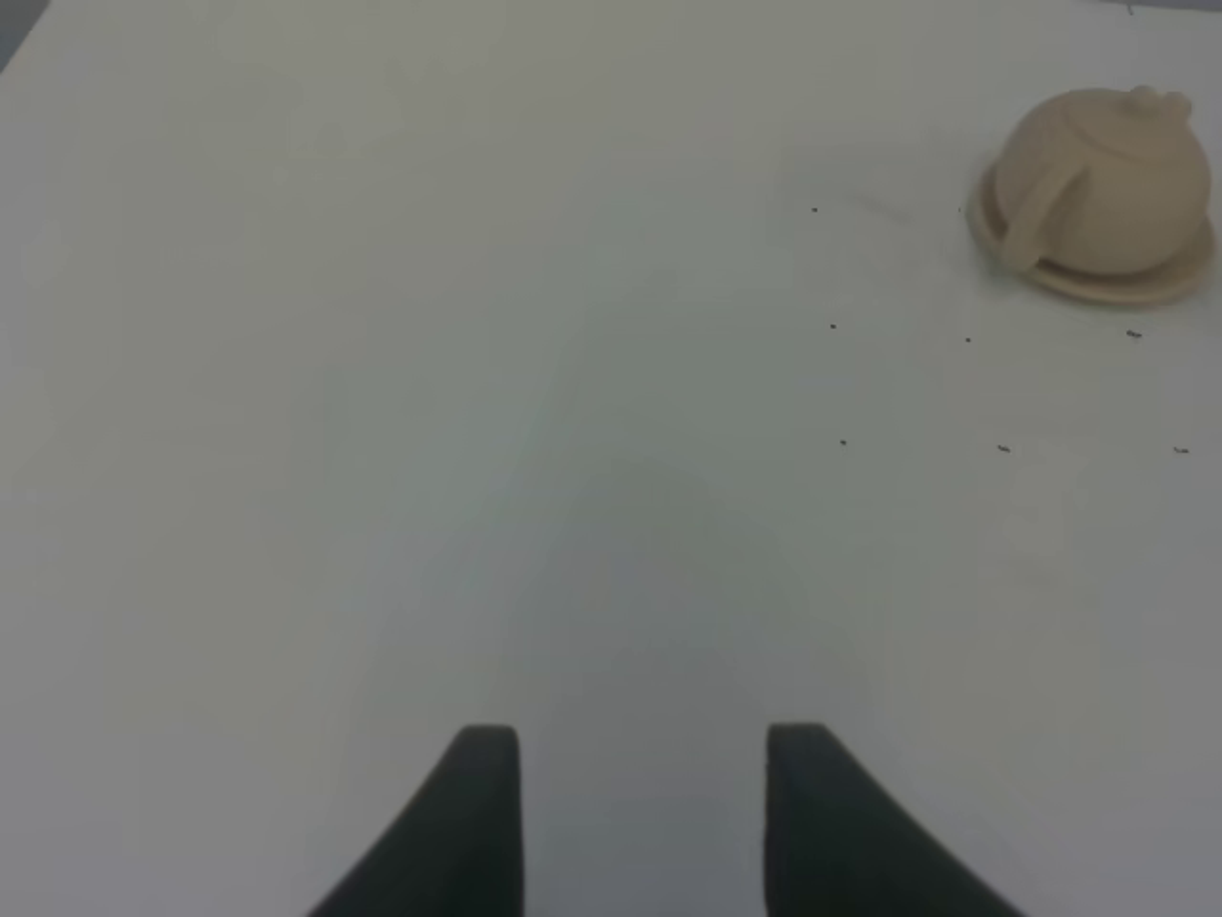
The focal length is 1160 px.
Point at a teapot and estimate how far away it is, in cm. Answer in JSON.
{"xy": [1108, 182], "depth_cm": 42.3}
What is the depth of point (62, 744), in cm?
33.8
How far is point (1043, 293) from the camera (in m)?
0.462
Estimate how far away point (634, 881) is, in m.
0.316
